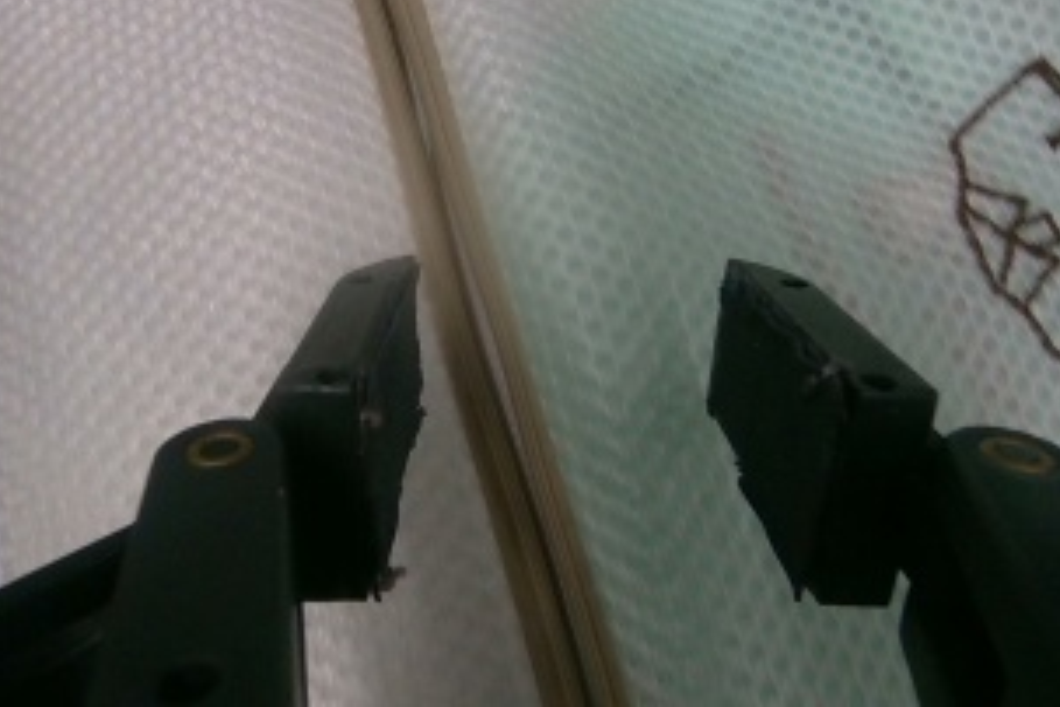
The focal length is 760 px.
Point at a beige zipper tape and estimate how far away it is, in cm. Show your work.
Position in the image: (571, 656)
Opposite edges: (431, 298), (501, 277)
Size in pixels = sqrt((501 - 431)**2 + (298 - 277)**2) = 73 px
Physical size ~ 1.3 cm
Depth = focal length * physical size / size in pixels = 760 * 1.3 / 73 = 13.5 cm
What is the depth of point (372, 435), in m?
0.08
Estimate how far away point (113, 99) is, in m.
0.15
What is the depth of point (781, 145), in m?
0.15
